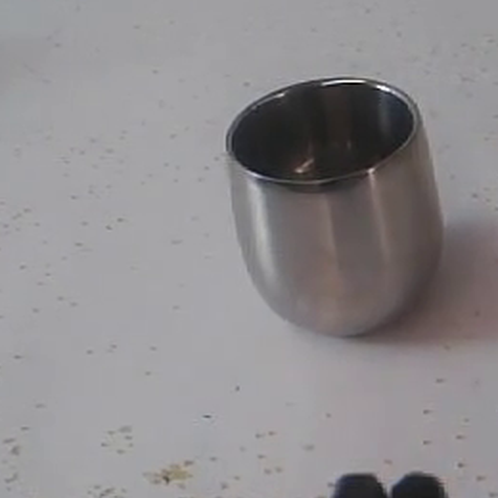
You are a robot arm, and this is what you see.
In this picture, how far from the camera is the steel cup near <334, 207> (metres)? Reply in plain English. The depth of the steel cup near <334, 207> is 0.305 m.
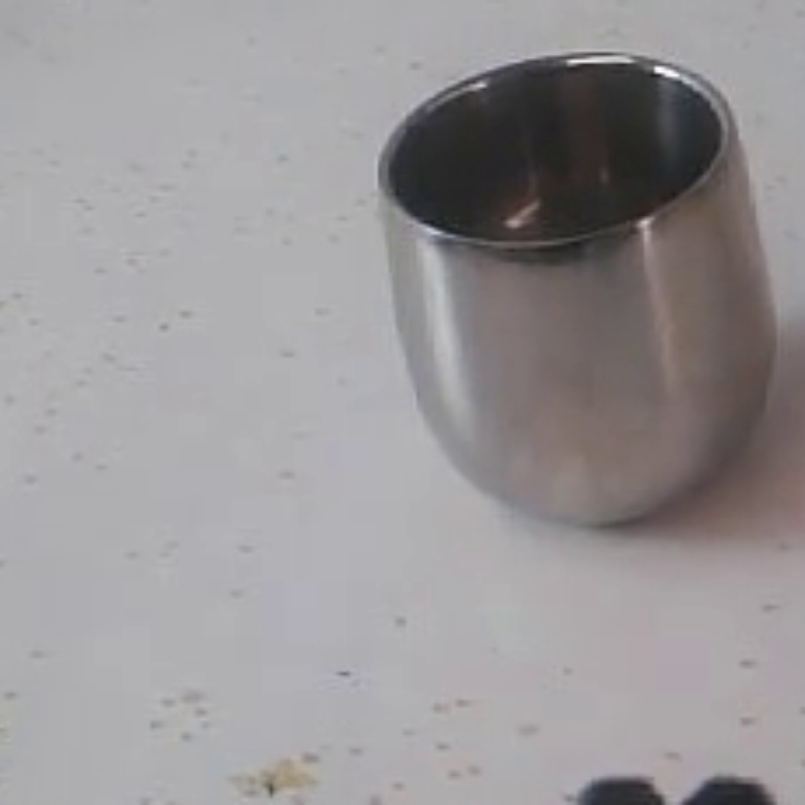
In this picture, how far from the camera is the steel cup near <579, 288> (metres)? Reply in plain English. The depth of the steel cup near <579, 288> is 0.305 m.
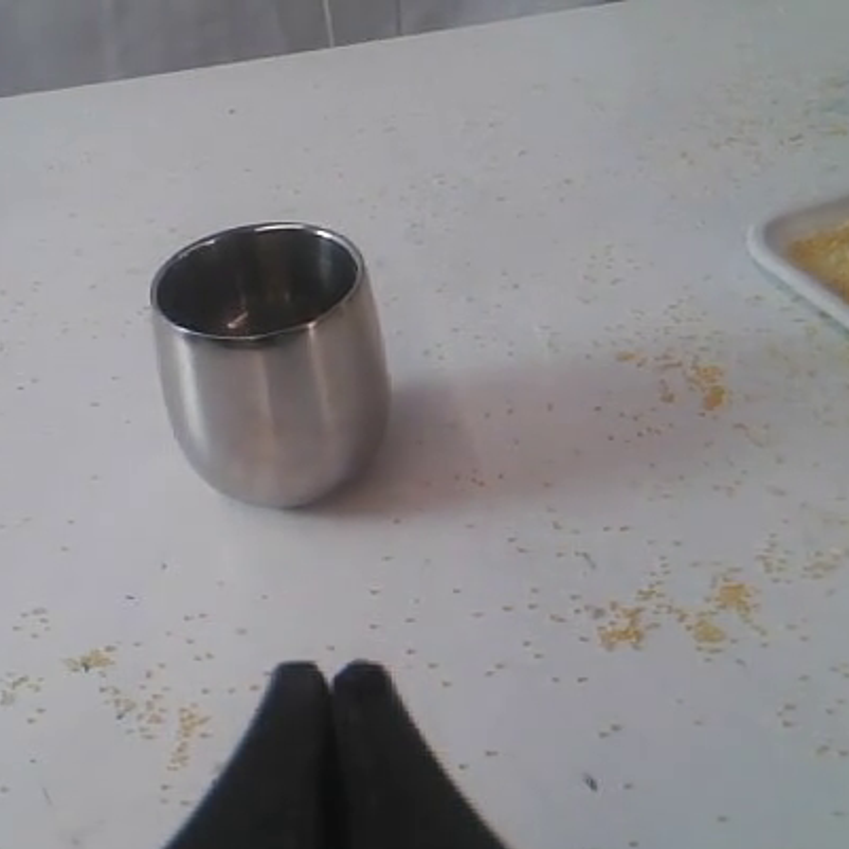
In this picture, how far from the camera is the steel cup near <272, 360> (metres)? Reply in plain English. The depth of the steel cup near <272, 360> is 0.305 m.
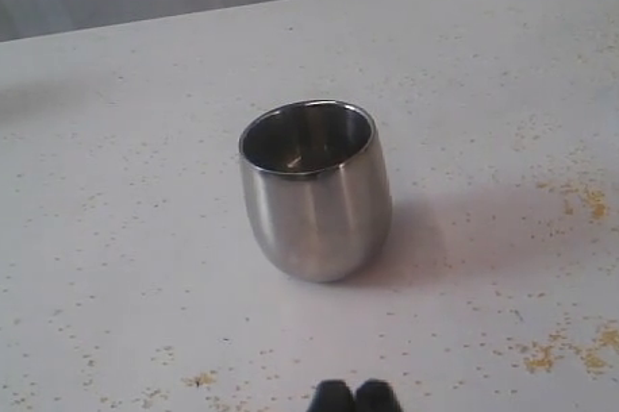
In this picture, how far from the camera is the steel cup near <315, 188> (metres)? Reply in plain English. The depth of the steel cup near <315, 188> is 0.304 m.
